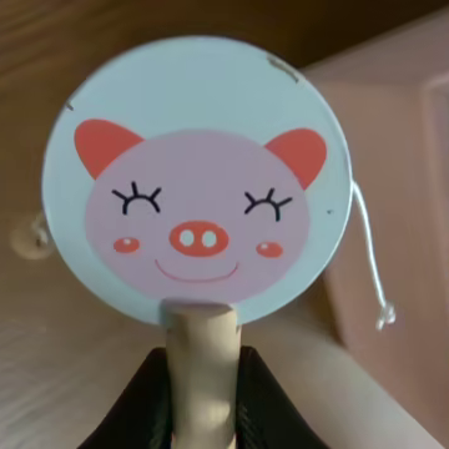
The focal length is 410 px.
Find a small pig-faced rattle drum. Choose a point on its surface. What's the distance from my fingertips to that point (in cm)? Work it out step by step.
Where the fingertips would meet: pixel (203, 368), depth ≈ 9.5 cm
Small pig-faced rattle drum: pixel (149, 222), depth ≈ 7.5 cm
Ahead = object depth - fingertip depth = 7.5 - 9.5 = -2.0 cm
Right of the fingertips ≈ -1.0 cm
Down from the fingertips ≈ -3.4 cm
Total distance = sqrt(ahead^2 + right^2 + down^2) = sqrt((-2.0)^2 + (-1.0)^2 + (-3.4)^2) = 4.1 cm
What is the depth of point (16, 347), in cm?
20.7
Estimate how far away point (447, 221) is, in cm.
13.5
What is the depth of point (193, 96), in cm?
6.7
